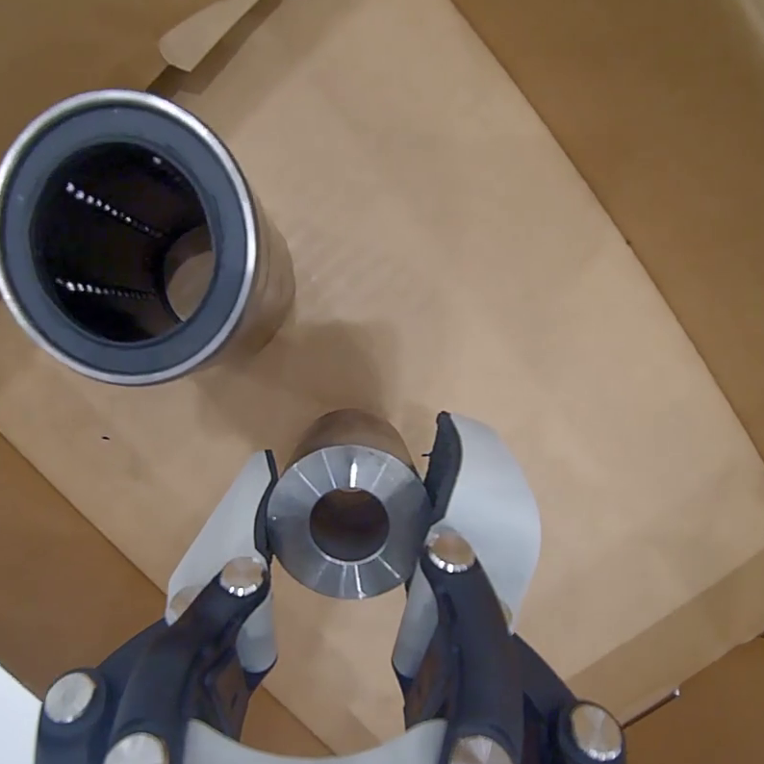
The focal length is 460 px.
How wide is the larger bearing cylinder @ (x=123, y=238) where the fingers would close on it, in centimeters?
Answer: 4.9
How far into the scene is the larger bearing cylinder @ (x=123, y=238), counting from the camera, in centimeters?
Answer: 11.1
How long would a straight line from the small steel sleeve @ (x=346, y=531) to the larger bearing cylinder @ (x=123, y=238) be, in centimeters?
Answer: 8.9
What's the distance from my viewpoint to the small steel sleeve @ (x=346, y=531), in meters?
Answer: 0.109
